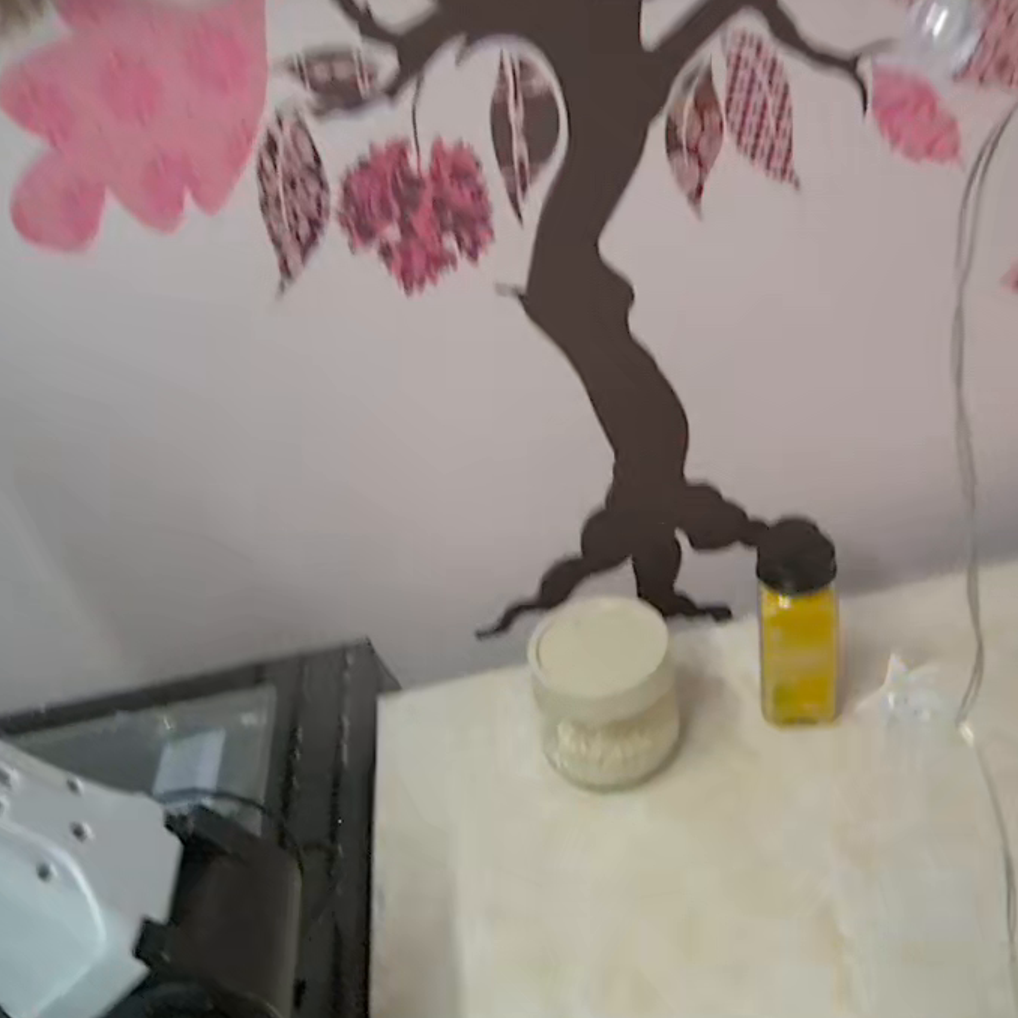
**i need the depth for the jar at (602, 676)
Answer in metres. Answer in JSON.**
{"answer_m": 0.561}

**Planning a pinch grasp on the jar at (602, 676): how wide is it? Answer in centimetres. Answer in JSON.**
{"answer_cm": 7.9}

